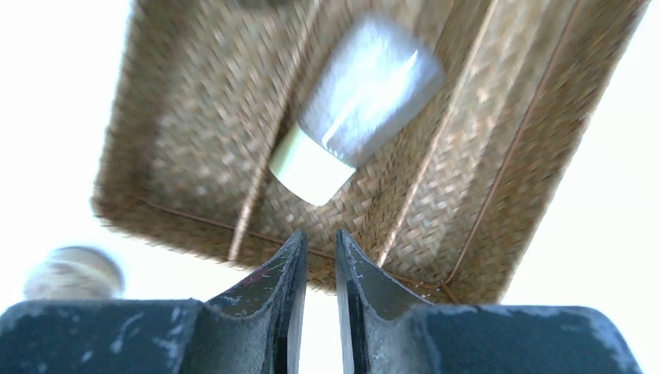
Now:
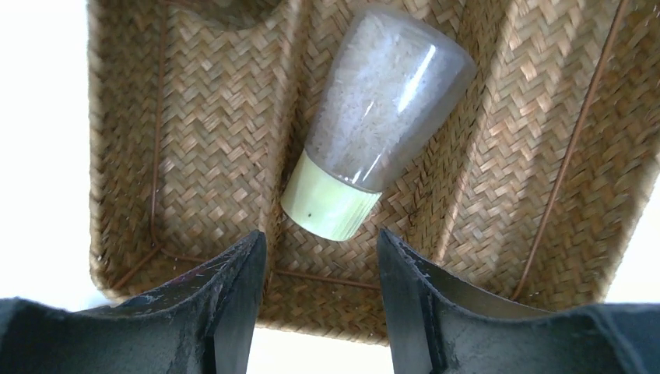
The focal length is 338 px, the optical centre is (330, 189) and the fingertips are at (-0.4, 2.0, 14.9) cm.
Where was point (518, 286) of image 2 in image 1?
[452, 271]
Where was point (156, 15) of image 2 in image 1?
out of view
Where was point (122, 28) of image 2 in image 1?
out of view
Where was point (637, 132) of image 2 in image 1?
[551, 152]
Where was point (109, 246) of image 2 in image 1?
[109, 180]
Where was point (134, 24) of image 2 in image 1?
out of view
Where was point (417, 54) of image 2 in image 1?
[400, 60]
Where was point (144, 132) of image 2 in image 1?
[152, 86]
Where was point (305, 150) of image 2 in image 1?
[298, 125]
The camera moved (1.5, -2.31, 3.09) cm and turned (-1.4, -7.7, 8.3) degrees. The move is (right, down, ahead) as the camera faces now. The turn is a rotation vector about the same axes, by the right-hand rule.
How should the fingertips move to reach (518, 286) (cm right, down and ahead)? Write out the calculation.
Match in image 1: (452, 271)
Lens distortion: small
Corrected for the turn = (452, 271) rotated by (1.4, 7.7, -8.3) degrees = (516, 244)
Shift in y = 244 - 286 = -42 px
Pixels from centre = 244 - 189 = 55 px
Depth = (focal length * move down - pixels from centre * move ahead) / shift = (338 * (-2.31) - 55 * 3.09) / (-42) = (-780.78 - 169.95) / (-42) = -950.73 / (-42) = 22.6 cm
Right of the camera ~ 12.8 cm
Down from the camera ~ 6.6 cm
From the fingertips = (right, down, depth) - fingertips = (12.8, 6.6, 22.6) - (-0.4, 2.0, 14.9) = (13.2, 4.6, 7.7) cm
Would closing now pinch that exact spot? no
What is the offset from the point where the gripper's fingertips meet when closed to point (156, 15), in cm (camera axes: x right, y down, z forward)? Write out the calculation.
Match in image 1: out of view, so can't triangulate
Depth ~ 18.2 cm
Right of the camera ~ -9.5 cm
Down from the camera ~ -9.5 cm
From the fingertips = (right, down, depth) - fingertips = (-9.5, -9.5, 18.2) - (-0.4, 2.0, 14.9) = (-9.1, -11.5, 3.3) cm
Would closing now pinch that exact spot? no
